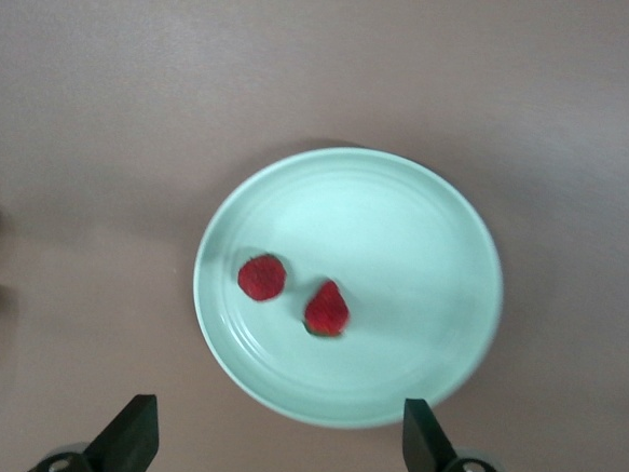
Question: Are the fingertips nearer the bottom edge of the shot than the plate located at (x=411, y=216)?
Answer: Yes.

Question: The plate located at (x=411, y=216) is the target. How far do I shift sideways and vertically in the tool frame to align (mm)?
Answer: Move the gripper 77mm to the right and 83mm up.

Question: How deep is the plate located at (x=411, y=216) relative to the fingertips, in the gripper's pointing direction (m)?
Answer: About 0.114m.

